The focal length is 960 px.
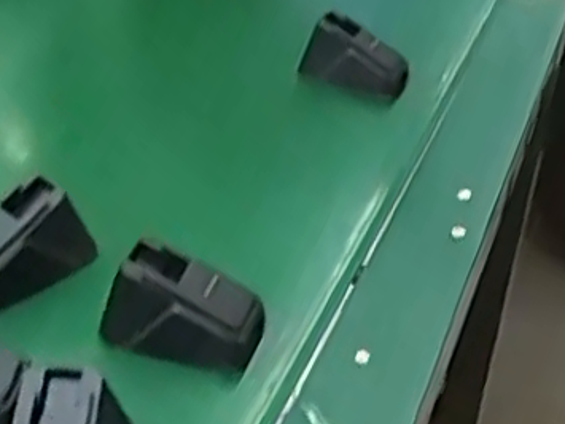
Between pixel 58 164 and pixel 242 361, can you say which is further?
pixel 58 164

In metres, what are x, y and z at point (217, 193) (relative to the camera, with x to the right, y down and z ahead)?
(-0.086, -0.024, 1.290)

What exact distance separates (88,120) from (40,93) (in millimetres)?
65

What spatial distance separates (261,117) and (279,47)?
0.326 feet

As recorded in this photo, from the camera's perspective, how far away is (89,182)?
126.6cm

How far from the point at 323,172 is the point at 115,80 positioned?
0.316 m

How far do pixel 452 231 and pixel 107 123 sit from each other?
0.768 meters

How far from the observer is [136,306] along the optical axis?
0.426 meters

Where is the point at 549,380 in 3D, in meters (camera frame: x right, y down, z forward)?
(0.391, 0.246, 1.390)

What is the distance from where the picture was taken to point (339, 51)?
0.627m

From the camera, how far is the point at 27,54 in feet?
3.743

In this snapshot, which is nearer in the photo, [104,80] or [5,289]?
[5,289]

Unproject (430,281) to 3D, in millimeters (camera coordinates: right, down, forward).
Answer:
(81, 38, 526)

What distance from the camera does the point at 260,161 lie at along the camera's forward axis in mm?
1330

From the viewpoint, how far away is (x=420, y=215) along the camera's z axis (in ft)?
1.749

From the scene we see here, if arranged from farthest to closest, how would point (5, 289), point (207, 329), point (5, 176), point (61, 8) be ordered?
point (5, 176)
point (61, 8)
point (5, 289)
point (207, 329)

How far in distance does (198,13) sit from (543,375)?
709 mm

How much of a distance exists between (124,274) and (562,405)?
3.699ft

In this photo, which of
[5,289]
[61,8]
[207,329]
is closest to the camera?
[207,329]

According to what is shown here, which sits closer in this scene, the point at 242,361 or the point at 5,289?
the point at 242,361

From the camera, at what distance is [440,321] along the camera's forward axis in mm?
519

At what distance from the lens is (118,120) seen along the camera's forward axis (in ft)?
3.973

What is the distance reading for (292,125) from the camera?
1.295m
